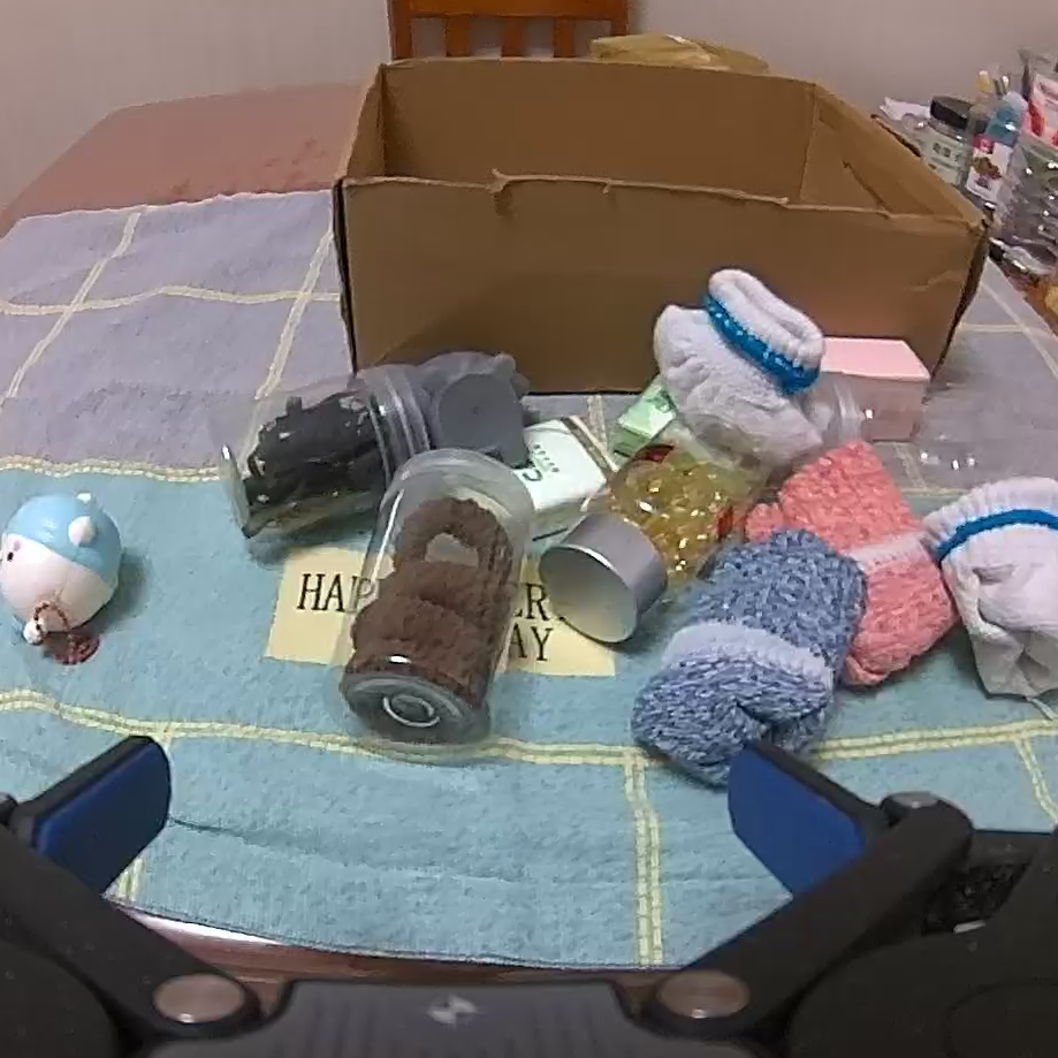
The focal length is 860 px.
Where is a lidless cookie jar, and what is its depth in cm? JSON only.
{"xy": [444, 561], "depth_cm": 27.1}
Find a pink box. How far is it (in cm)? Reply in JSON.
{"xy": [885, 373], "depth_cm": 34.6}
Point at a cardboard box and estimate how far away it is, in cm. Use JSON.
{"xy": [527, 207], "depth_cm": 32.0}
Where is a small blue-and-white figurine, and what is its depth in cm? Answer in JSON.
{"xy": [60, 550], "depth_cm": 27.4}
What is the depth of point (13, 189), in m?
1.39
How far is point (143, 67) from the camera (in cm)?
124.1
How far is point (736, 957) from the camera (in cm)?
6.5
